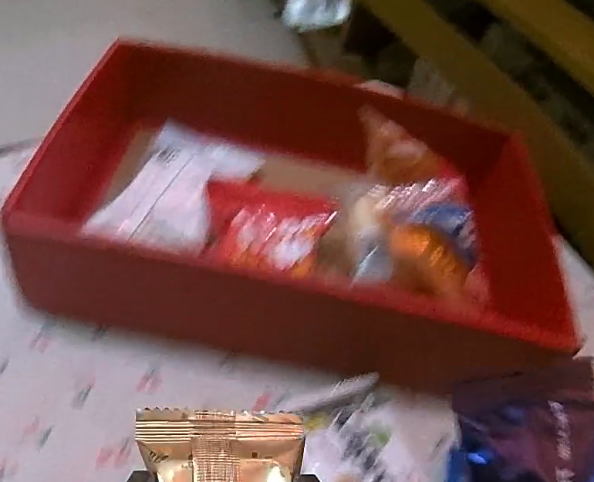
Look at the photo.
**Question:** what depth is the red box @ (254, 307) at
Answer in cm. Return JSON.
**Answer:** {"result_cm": 26}

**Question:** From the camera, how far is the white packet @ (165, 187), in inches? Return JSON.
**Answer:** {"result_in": 13}

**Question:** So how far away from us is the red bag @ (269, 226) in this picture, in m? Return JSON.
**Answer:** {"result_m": 0.33}

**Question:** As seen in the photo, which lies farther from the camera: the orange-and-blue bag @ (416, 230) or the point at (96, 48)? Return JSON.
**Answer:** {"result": "point at (96, 48)"}

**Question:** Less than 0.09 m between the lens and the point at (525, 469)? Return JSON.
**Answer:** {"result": false}

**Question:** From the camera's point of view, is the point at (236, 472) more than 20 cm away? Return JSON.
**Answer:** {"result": false}

